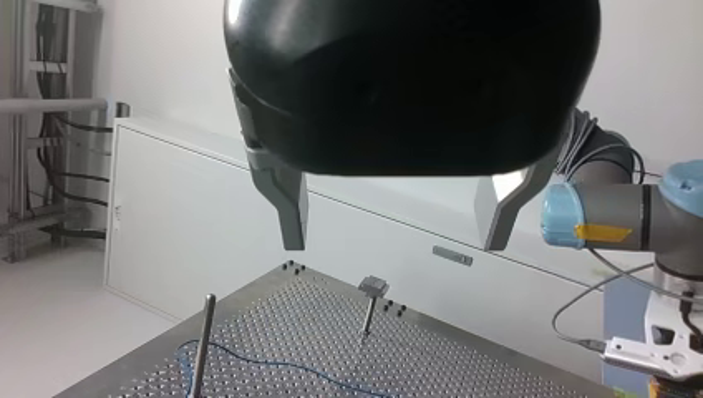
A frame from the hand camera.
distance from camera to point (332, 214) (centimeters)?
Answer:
The estimated depth of point (332, 214) from the camera is 155.7 centimeters.
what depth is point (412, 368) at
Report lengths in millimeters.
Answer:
The distance from the camera to point (412, 368) is 843 millimeters.
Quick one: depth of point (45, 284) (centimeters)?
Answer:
From where the picture was taken, point (45, 284) is about 197.9 centimeters away.
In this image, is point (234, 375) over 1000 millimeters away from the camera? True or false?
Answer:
False
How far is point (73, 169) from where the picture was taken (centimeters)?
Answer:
In camera coordinates, point (73, 169) has a depth of 217.7 centimeters.
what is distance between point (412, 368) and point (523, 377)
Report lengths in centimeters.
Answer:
The 3D distance between point (412, 368) and point (523, 377) comes to 21.4 centimeters.
